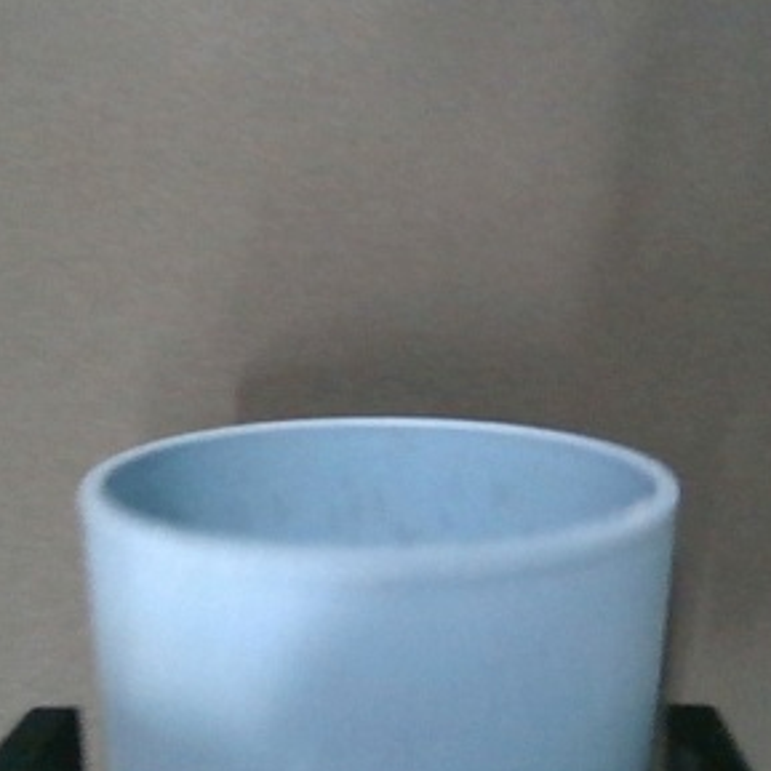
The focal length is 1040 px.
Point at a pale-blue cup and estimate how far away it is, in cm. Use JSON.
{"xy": [382, 630], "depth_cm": 10.7}
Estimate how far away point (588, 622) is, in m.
0.120
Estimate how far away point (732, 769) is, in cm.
12.9
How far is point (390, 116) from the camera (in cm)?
17.4
